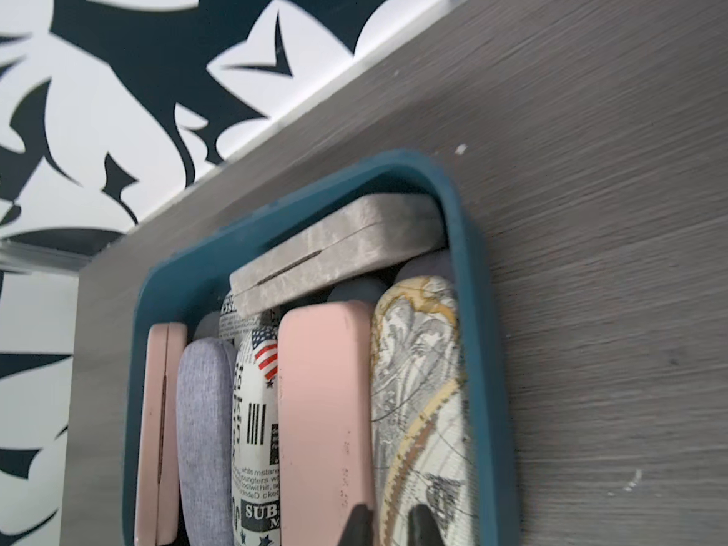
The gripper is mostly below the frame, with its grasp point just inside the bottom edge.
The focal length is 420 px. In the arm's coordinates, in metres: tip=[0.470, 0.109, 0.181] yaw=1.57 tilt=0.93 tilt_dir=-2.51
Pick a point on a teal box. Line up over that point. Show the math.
Teal box: pixel (183, 289)
Spot straight below the gripper: (591, 451)
Offset right in the picture ≈ -0.340 m
Offset up in the picture ≈ 0.117 m
Picture right, in the arm's axes = (cos(yaw), sin(yaw)) = (cos(1.57), sin(1.57)) = (0.001, 1.000)
Picture up, in the arm's axes = (-sin(yaw), cos(yaw)) = (-1.000, 0.001)
Move = offset right · picture right + offset up · picture up = -0.340 · (0.001, 1.000) + 0.117 · (-1.000, 0.001) = (-0.117, -0.340) m
Target = tip + move = (0.470, 0.109) + (-0.117, -0.340) = (0.353, -0.231) m
Length of the move = √((-0.117)² + (-0.340)²) = 0.360 m
Lined up before the move (within 0.02 m)? 0.360 ≥ 0.02, so no
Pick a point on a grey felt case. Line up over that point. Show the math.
Grey felt case: pixel (208, 360)
Spot straight below the gripper: (591, 451)
Offset right in the picture ≈ -0.245 m
Offset up in the picture ≈ 0.049 m
Picture right, in the arm's axes = (cos(yaw), sin(yaw)) = (cos(1.57), sin(1.57)) = (0.001, 1.000)
Picture up, in the arm's axes = (-sin(yaw), cos(yaw)) = (-1.000, 0.001)
Move = offset right · picture right + offset up · picture up = -0.245 · (0.001, 1.000) + 0.049 · (-1.000, 0.001) = (-0.049, -0.245) m
Target = tip + move = (0.470, 0.109) + (-0.049, -0.245) = (0.421, -0.136) m
Length of the move = √((-0.049)² + (-0.245)²) = 0.250 m
Lined up before the move (within 0.02 m)? 0.250 ≥ 0.02, so no
